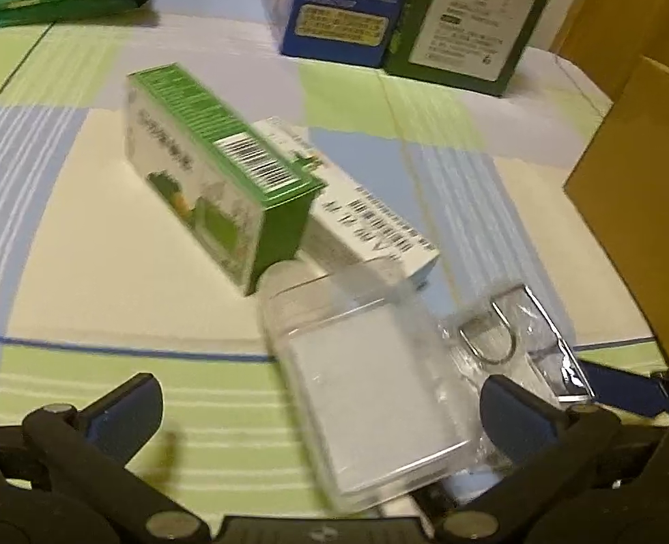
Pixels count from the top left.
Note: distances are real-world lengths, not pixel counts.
What distance separates the spot at <334, 114> from the spot at <439, 206>? 10 cm
Compare the spot at <396, 91> with the spot at <409, 180>: which one is closer to the camera? The spot at <409, 180>
camera to the spot at <439, 206> distance pls 32 cm
Which lies at the greater depth: the spot at <209, 94> or the spot at <334, 114>? The spot at <334, 114>
i need the depth for the spot at <100, 280> 21 cm
Along the viewing direction, how far away is the spot at <420, 109>? 40 cm
Determine the distance from the spot at <396, 91> to the spot at <100, 280>. 29 cm
